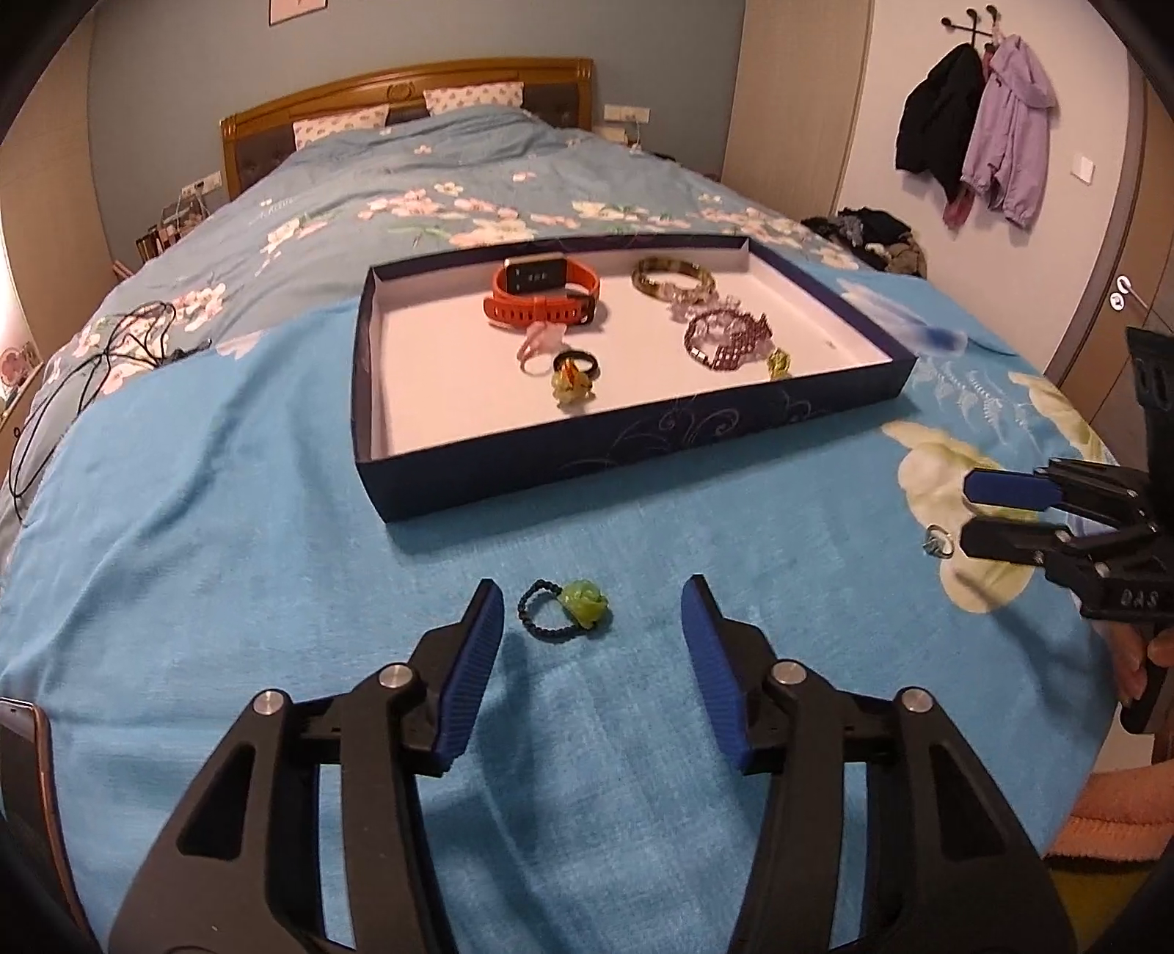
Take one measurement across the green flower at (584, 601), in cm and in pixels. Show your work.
Actual size ≈ 1.4 cm
Edges: (568, 583), (599, 618)
Apparent size = √((599 - 568)² + (618 - 583)²) = 47 px
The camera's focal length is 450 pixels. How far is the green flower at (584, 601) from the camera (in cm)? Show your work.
Distance from the camera = focal length · actual size / apparent size = 450 · 1.4 / 47 = 13.4 cm
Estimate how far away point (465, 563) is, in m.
0.147
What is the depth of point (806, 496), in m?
0.178
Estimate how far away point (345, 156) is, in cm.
117.7
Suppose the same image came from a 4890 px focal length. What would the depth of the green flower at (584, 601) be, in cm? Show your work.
Distance from the camera = focal length · actual size / apparent size = 4890 · 1.4 / 47 = 145.7 cm
